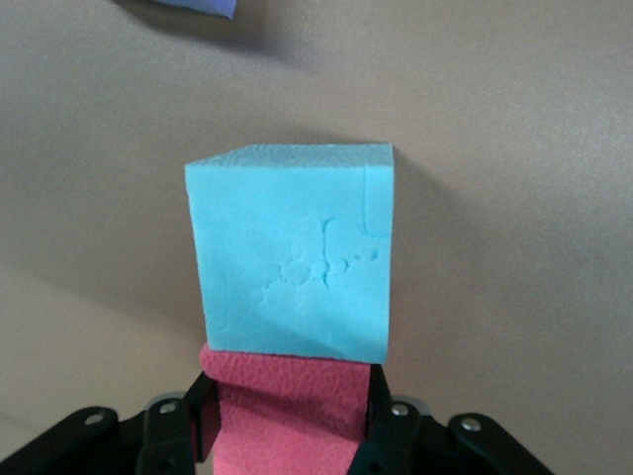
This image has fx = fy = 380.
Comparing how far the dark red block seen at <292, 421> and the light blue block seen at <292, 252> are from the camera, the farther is the dark red block.
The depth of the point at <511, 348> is 173 mm.
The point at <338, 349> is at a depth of 119 mm.
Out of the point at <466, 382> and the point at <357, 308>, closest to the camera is the point at <357, 308>.
